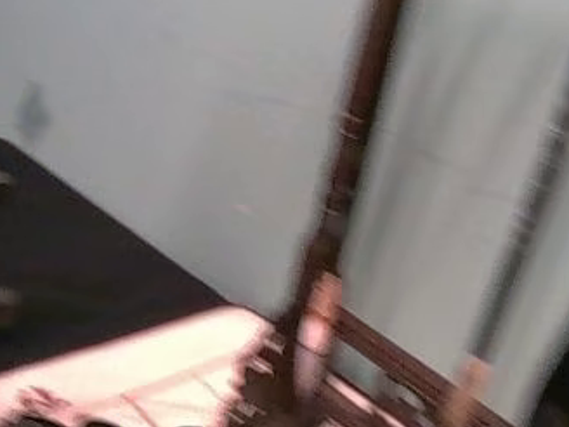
Point x=196, y=278 closer than 890 millimetres to the lens?
Answer:
Yes.
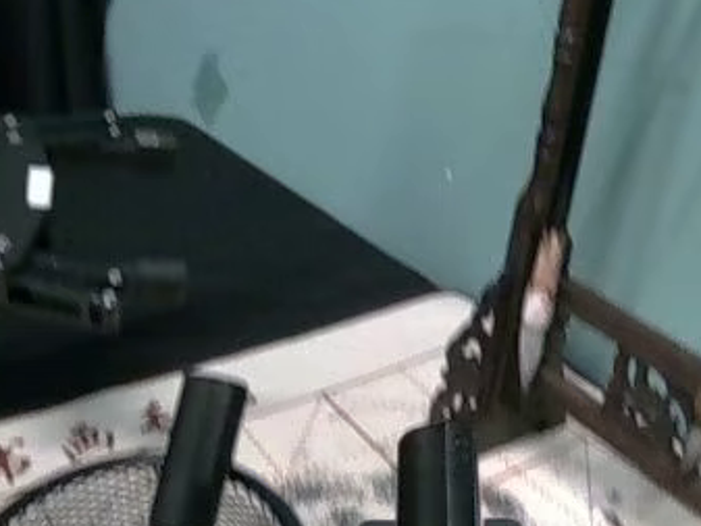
Point x=525, y=57 closer than 1000 millimetres to the lens?
Answer:
Yes.
